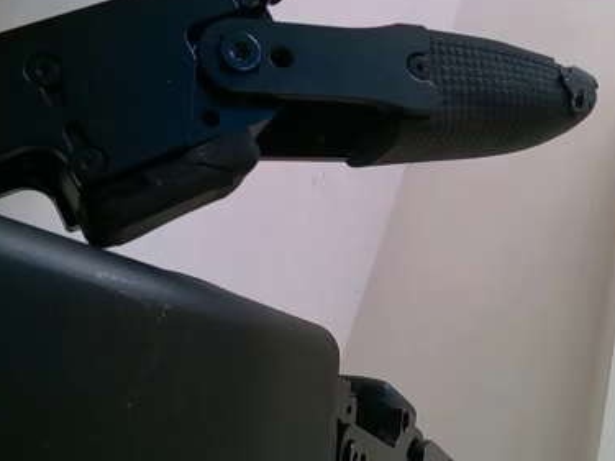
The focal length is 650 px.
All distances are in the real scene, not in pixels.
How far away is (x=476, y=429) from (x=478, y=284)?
5.87 inches

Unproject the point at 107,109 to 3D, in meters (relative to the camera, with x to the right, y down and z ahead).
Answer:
(-0.025, -0.015, 0.077)

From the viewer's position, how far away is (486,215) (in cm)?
74.7

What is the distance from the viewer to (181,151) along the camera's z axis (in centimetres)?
8.1

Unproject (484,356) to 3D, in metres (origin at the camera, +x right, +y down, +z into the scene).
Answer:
(0.184, 0.130, 0.691)

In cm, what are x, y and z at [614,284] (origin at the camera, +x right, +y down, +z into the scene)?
(29.4, 5.1, 63.4)

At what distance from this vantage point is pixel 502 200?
0.75 meters

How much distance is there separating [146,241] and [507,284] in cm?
49.1

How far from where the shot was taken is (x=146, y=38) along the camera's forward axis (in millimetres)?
80

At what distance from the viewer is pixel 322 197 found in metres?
0.54

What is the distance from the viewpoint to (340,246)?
2.016 ft

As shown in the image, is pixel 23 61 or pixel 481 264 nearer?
pixel 23 61

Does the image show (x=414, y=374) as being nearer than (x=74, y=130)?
No

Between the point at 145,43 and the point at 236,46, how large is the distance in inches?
0.47

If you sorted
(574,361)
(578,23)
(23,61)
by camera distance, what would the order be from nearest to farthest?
(23,61) → (574,361) → (578,23)

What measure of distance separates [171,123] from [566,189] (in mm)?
733

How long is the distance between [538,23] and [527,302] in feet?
1.26

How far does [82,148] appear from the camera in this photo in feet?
0.25

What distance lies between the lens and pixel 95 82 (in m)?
0.08

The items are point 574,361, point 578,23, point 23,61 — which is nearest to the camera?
point 23,61

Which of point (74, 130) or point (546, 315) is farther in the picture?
point (546, 315)

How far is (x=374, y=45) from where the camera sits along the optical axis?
3.54 inches

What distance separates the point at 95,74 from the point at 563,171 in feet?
2.46
